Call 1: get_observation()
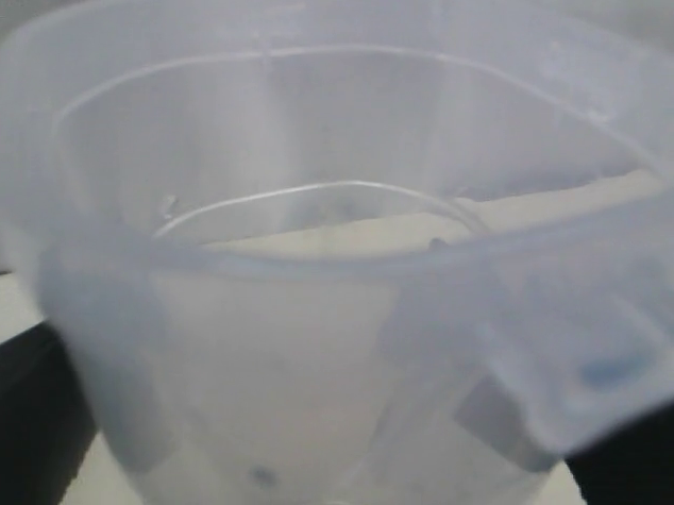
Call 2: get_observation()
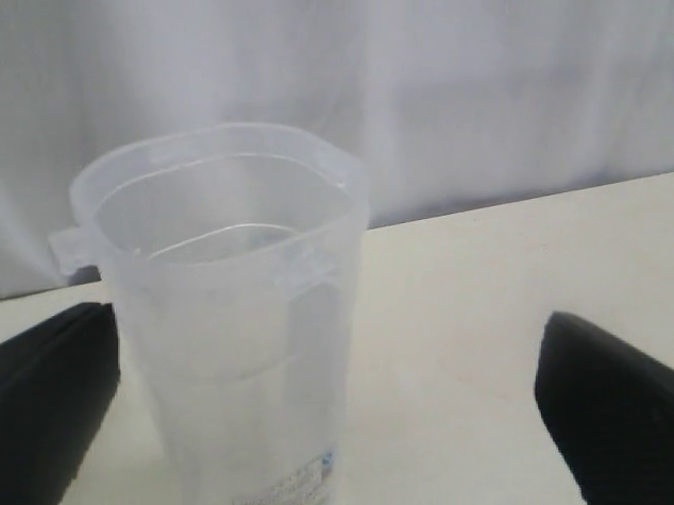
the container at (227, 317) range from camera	12.5 centimeters
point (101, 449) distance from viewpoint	26.9 centimeters
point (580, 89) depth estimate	43.2 centimeters
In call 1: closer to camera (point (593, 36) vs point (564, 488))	point (564, 488)
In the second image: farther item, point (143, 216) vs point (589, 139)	point (589, 139)
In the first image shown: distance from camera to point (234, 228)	32.3 centimeters
